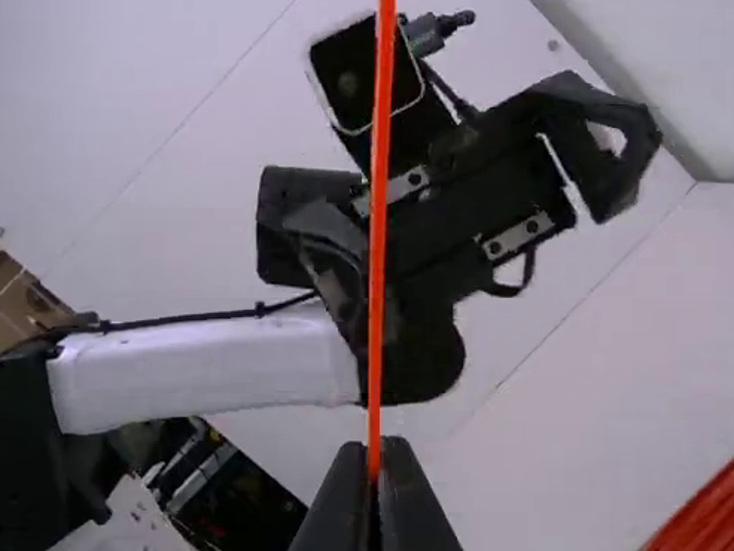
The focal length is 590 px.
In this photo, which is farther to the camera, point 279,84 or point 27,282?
point 27,282

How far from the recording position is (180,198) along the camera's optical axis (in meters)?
0.82

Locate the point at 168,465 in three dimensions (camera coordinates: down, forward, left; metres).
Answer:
(0.602, 1.874, 0.628)

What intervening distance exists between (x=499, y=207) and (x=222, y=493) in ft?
6.20

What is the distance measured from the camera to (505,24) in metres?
0.81

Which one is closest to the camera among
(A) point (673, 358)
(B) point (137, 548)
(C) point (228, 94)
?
(B) point (137, 548)

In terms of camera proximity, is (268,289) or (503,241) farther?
(268,289)

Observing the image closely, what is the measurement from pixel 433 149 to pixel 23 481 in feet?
0.97

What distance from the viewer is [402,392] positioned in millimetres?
343

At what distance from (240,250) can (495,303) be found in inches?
15.02

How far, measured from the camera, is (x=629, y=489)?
556 millimetres

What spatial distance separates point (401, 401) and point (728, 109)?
628mm

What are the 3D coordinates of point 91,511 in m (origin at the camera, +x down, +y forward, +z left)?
(0.142, 0.356, 0.166)

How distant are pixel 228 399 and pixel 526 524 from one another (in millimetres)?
430

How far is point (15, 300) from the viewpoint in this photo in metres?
2.80

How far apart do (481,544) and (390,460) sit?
0.66 m

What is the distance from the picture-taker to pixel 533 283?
34.30 inches

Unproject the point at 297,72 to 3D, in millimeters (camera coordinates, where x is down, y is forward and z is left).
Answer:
(-282, 801, 97)

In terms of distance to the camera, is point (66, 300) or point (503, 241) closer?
point (503, 241)

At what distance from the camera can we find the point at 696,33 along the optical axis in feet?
2.12

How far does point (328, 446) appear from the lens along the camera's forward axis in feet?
2.96

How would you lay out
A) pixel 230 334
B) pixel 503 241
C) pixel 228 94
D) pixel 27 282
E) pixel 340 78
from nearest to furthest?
pixel 340 78
pixel 503 241
pixel 230 334
pixel 228 94
pixel 27 282

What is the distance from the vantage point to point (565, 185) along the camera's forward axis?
271mm
